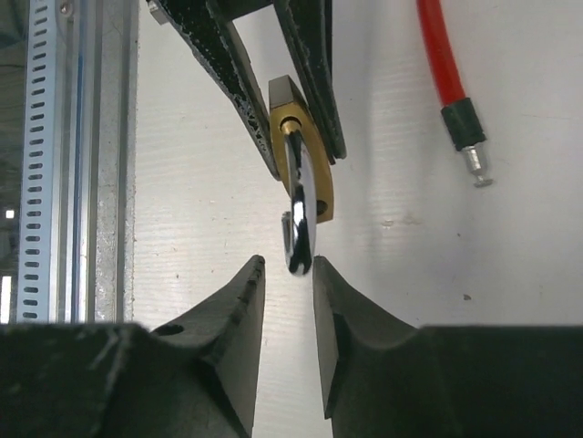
Q1. What depth would a depth sensor at the camera report for the point at (300,209) in mm?
A1. I'd say 101mm.

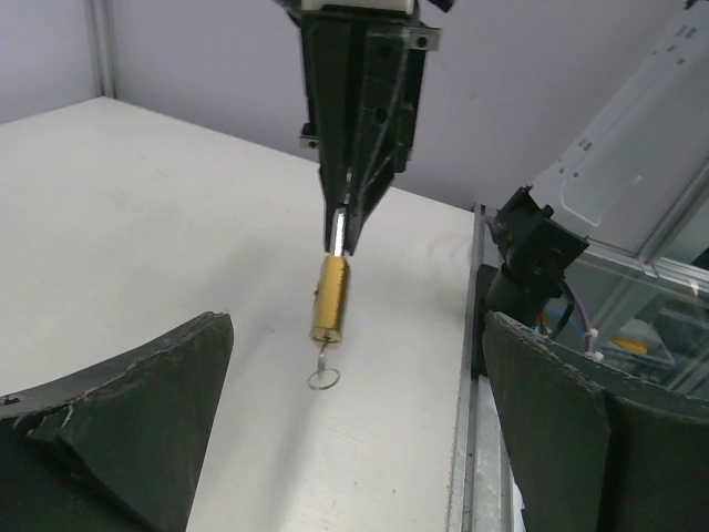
Q2. What depth would a depth sensor at the camera report for the point at (239,28) in mm?
A2. I'd say 710mm.

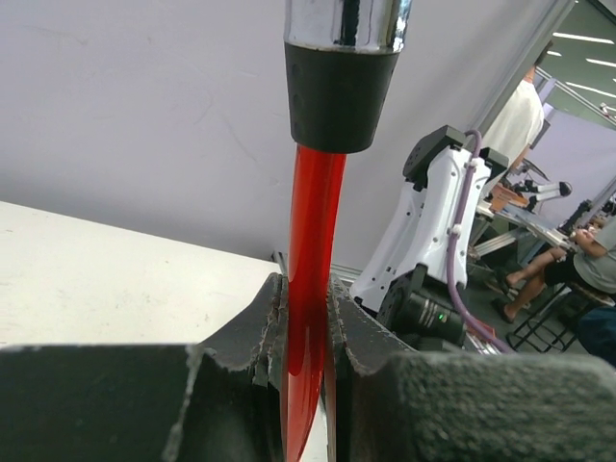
Q3. What depth would a depth sensor at the camera report for the point at (268,111) in mm?
A3. I'd say 697mm.

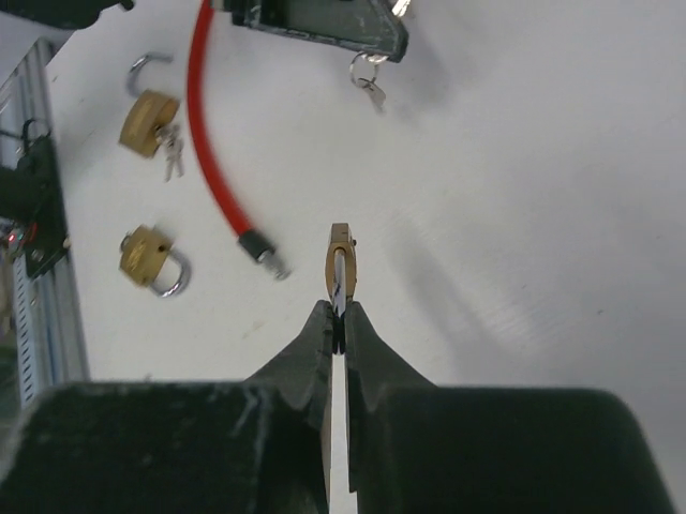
Q4. What depth would a depth sensor at the camera report for the point at (587,292) in mm?
A4. I'd say 216mm.

